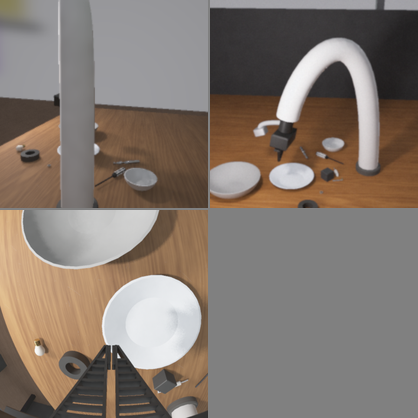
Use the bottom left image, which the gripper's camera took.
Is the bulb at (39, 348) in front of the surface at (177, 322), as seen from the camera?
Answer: no
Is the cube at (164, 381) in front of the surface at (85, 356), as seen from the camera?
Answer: yes
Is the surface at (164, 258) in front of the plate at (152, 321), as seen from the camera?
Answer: yes
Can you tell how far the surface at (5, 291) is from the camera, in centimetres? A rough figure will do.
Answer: around 23 centimetres
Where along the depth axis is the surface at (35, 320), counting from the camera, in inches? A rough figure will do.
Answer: around 9 inches
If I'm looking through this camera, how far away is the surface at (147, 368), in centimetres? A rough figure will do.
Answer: around 20 centimetres
